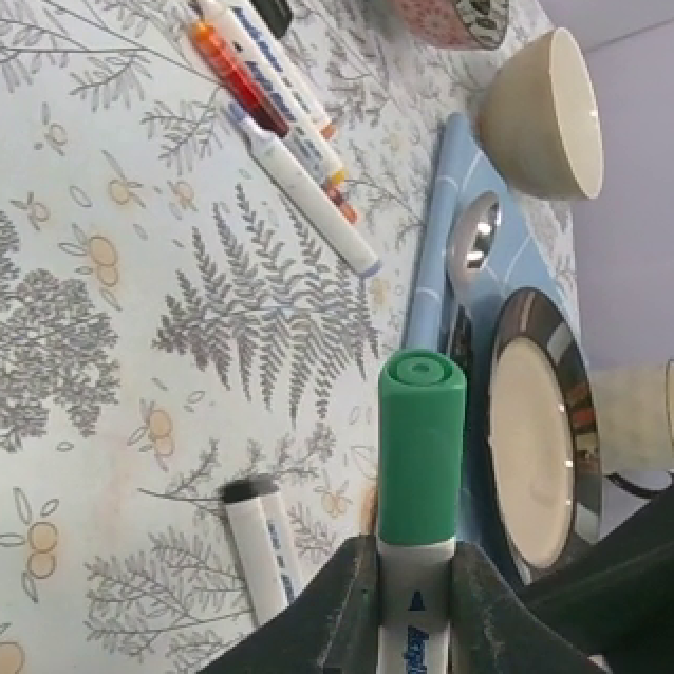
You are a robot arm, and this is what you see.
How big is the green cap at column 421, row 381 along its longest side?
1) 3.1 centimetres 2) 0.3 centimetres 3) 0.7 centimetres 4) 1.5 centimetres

1

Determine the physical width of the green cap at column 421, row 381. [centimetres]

1.2 centimetres

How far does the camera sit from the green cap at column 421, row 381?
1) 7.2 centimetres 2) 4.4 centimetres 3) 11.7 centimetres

3

